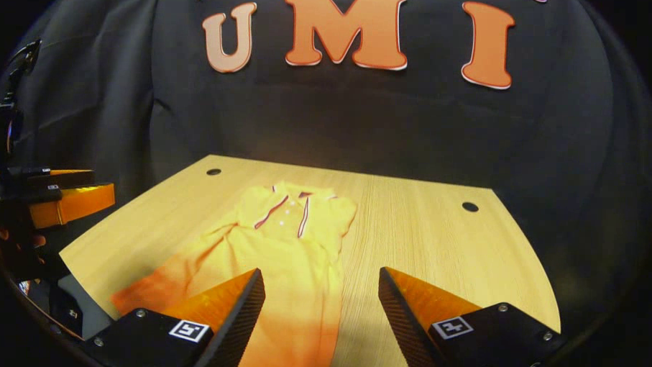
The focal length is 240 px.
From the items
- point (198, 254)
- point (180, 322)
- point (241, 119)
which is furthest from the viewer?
point (241, 119)

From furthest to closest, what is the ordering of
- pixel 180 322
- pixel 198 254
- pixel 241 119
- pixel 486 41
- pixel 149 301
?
1. pixel 241 119
2. pixel 486 41
3. pixel 198 254
4. pixel 149 301
5. pixel 180 322

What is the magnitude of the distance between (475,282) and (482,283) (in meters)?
0.016

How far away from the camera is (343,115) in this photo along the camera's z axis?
65.7 centimetres

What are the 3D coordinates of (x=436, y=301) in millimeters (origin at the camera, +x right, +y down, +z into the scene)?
(58, 69, 95)

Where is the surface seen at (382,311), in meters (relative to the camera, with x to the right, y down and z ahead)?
(0.083, 0.210, 0.280)

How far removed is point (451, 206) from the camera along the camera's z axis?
0.567 meters

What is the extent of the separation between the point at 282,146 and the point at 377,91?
0.379m

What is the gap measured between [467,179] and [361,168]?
1.202 feet

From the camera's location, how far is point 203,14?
52.8 cm

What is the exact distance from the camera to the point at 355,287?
0.327 meters

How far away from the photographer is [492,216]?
0.510 meters

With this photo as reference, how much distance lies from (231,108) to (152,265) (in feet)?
2.105

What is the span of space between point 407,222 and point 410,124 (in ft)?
1.050

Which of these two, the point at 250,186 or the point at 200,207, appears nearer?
the point at 200,207

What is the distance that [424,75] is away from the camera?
20.54 inches

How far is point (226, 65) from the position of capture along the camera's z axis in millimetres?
639

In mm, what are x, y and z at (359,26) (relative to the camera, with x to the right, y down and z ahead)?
(97, -471, 480)

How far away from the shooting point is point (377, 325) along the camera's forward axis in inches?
10.10

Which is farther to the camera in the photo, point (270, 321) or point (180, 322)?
point (270, 321)

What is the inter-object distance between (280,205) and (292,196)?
0.059m

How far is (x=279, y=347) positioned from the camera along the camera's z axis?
210 millimetres

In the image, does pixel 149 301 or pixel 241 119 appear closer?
pixel 149 301
